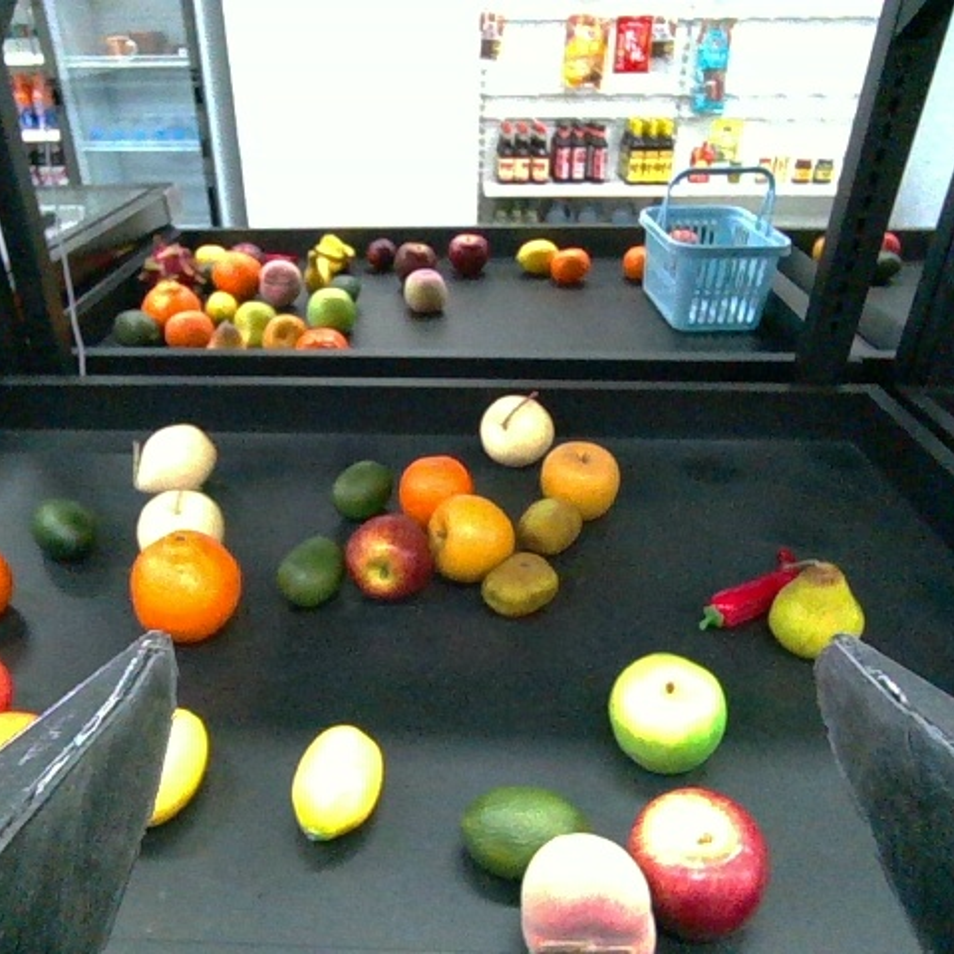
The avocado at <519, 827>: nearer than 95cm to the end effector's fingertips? yes
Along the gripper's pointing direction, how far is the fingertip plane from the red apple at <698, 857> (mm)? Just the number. 212
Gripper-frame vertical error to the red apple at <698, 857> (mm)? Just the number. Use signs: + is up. -347
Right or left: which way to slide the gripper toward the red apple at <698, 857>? right
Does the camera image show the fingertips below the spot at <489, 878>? no
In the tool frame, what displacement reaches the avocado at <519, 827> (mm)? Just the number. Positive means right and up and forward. (51, -368, 248)
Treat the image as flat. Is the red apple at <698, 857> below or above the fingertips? below
